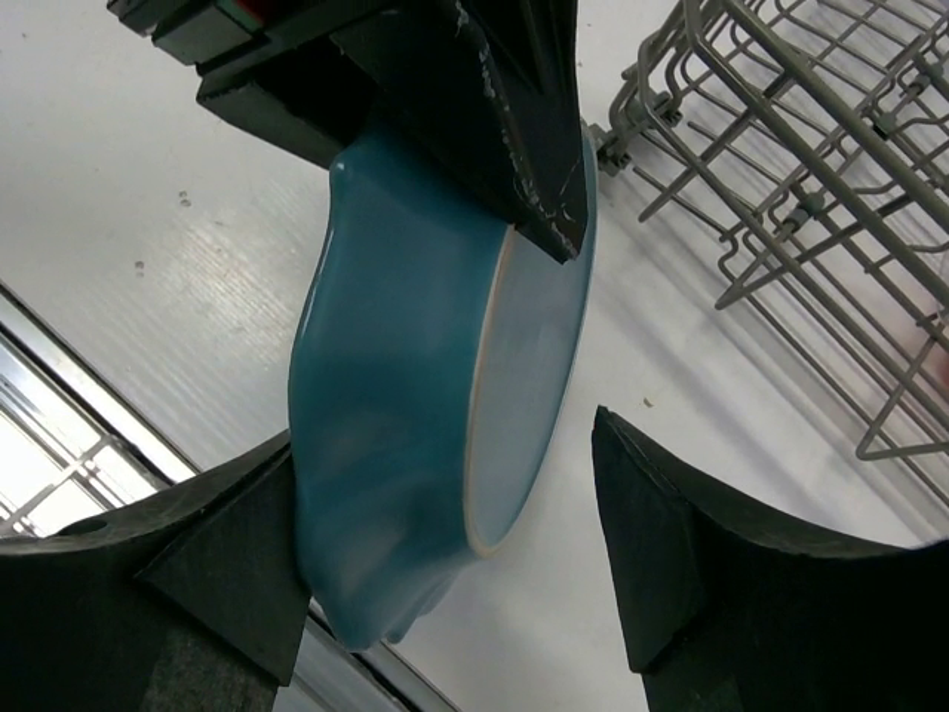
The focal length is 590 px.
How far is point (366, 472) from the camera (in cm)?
11.2
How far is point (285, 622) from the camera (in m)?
0.109
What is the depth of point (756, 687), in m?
0.063
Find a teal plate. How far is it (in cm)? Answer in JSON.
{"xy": [439, 333], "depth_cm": 10.9}
